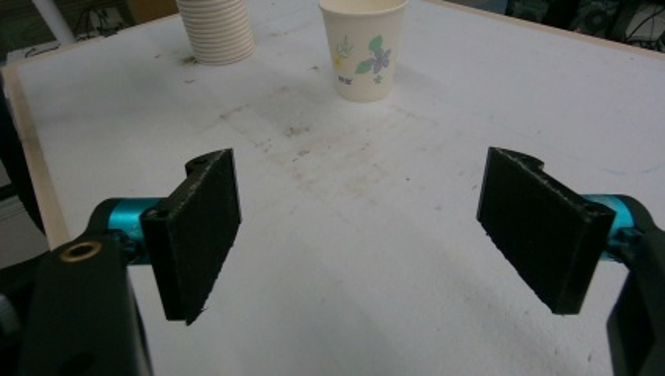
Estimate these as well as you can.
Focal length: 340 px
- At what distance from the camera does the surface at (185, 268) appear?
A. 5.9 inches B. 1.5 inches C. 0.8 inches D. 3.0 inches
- D
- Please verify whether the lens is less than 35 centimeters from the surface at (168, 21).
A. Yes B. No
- B
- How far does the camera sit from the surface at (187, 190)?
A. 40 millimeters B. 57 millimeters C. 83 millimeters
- C
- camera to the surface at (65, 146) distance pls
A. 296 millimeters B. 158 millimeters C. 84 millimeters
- A
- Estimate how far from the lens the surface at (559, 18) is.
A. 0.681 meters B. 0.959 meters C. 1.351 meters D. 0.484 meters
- C
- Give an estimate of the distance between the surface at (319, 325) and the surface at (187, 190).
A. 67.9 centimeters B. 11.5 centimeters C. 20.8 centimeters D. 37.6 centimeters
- B
